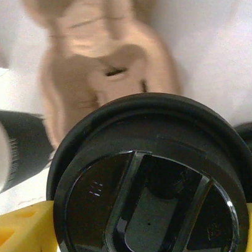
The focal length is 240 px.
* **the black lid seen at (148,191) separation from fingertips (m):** 0.019
